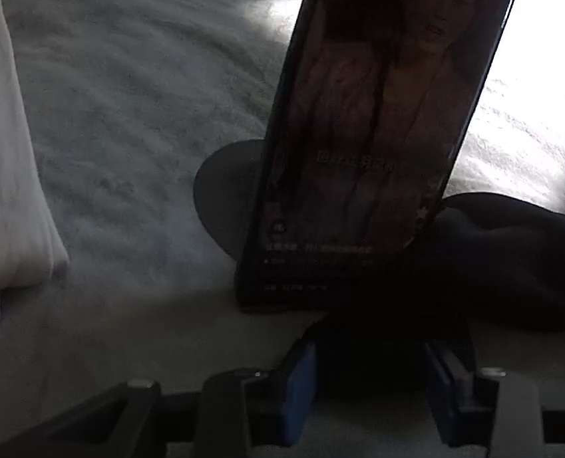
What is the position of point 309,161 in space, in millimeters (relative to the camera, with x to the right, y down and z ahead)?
(9, -23, 166)

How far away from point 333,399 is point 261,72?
198 mm

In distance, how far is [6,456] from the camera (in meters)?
0.068

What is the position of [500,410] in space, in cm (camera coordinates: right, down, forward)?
(3.9, 3.4, 8.1)

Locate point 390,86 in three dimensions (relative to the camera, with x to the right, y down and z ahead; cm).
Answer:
(3.5, -4.8, 16.0)

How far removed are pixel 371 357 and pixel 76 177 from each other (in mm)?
142

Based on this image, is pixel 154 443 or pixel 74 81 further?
pixel 74 81

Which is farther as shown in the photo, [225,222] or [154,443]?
[225,222]

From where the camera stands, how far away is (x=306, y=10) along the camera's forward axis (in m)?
0.142

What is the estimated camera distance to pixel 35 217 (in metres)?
0.162

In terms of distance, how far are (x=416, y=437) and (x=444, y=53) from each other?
138 millimetres

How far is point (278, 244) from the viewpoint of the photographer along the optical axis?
0.179 metres

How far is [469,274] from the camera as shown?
0.619 feet

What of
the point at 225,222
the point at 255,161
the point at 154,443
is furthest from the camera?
the point at 255,161

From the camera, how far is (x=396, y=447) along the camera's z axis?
0.530ft

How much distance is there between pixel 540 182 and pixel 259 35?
0.697 ft

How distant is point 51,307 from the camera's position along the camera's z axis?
0.531 ft

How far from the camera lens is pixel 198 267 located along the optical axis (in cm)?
19.3

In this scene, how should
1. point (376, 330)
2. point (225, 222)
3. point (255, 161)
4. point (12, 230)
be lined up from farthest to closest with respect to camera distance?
point (255, 161) > point (225, 222) > point (376, 330) > point (12, 230)

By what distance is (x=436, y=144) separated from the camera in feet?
0.582

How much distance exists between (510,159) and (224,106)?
187mm

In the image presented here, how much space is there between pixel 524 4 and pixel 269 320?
0.638 meters

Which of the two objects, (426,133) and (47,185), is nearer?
(426,133)
